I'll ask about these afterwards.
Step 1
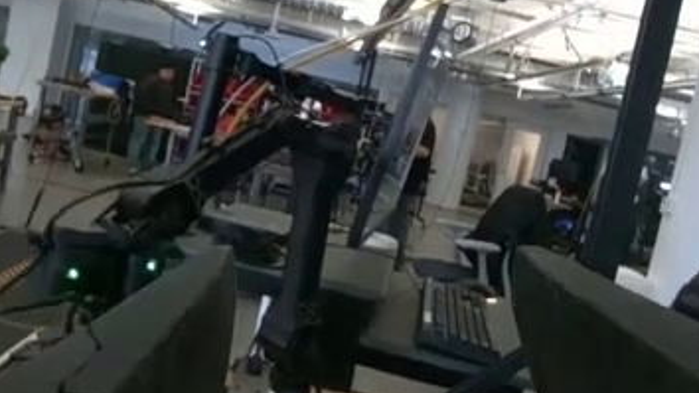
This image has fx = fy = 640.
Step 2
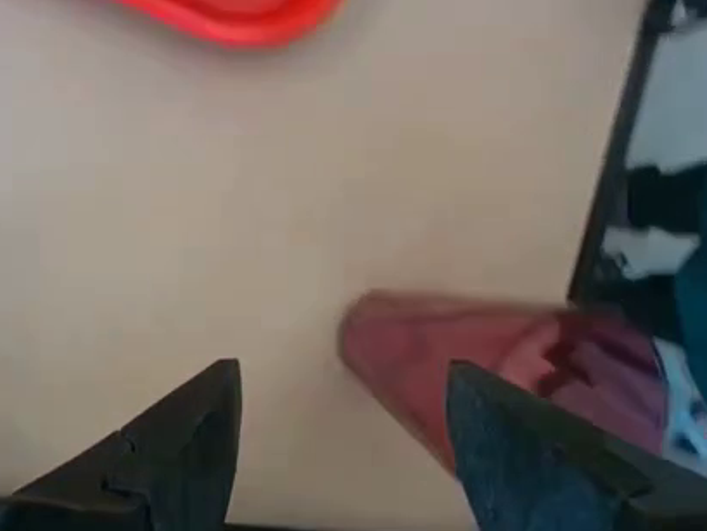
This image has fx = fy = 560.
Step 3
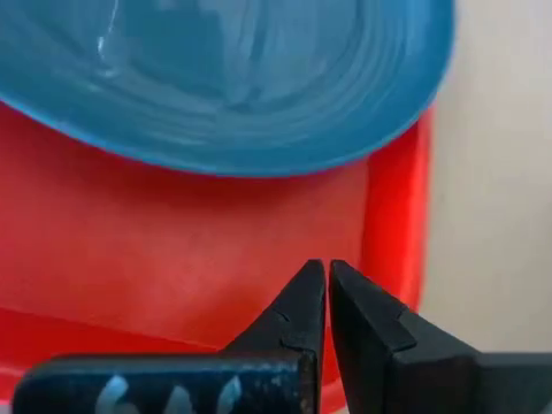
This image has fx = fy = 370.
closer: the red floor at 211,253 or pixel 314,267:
pixel 314,267
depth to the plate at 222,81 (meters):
0.2
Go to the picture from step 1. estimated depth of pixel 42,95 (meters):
5.6
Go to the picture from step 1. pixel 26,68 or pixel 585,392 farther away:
pixel 26,68
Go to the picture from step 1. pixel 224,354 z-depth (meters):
0.1
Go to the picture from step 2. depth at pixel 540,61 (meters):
0.4
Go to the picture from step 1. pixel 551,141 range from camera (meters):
5.5
